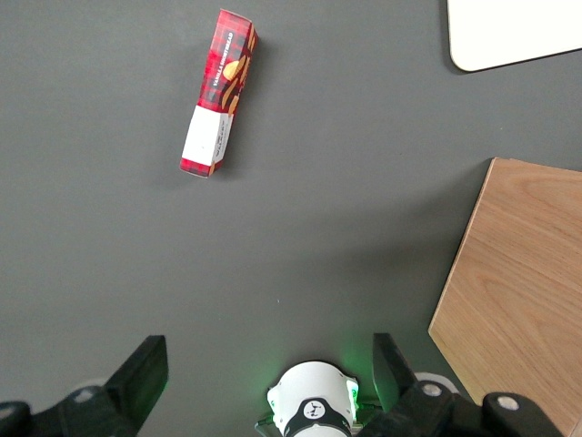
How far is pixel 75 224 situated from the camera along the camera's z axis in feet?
2.005

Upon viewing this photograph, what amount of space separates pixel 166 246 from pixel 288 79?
1.158ft

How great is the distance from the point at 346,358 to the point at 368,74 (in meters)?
0.536

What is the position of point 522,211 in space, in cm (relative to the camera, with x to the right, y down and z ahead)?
(32.7, -1.7, 50.1)

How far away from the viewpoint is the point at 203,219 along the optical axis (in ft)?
2.022

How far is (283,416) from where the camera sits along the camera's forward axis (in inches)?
25.20

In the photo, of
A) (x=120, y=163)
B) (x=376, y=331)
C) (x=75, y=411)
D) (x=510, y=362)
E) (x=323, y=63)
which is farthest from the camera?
(x=376, y=331)

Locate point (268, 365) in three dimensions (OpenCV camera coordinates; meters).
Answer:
(-0.051, 0.290, 0.718)

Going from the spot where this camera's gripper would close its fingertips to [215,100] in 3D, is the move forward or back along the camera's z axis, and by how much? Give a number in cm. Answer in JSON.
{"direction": "forward", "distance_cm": 29.6}

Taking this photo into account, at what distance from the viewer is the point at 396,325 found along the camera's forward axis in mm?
698

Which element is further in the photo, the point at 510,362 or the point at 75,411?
the point at 510,362

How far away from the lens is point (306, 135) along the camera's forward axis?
1.895 ft

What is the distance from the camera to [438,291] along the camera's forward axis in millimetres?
678

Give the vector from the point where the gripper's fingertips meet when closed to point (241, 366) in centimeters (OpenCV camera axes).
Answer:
(-9.4, 23.9, 55.3)

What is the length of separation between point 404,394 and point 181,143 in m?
0.548

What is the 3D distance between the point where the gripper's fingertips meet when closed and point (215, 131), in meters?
0.369

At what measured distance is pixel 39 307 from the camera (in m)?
0.659

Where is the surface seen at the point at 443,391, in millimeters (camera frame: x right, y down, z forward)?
(44, 49, 102)

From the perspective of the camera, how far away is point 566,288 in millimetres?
407

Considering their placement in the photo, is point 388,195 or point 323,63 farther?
point 388,195

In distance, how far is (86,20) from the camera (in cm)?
51.5

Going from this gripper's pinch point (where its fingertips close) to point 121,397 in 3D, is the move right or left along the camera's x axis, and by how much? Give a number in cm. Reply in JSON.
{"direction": "left", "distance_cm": 4.3}

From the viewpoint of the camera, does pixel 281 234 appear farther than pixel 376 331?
No

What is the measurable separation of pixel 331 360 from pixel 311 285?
179 millimetres

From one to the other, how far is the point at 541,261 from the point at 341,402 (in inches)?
16.35

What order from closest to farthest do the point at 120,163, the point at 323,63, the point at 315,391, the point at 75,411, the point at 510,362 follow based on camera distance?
the point at 75,411
the point at 510,362
the point at 323,63
the point at 120,163
the point at 315,391

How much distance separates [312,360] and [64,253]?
1.673 feet
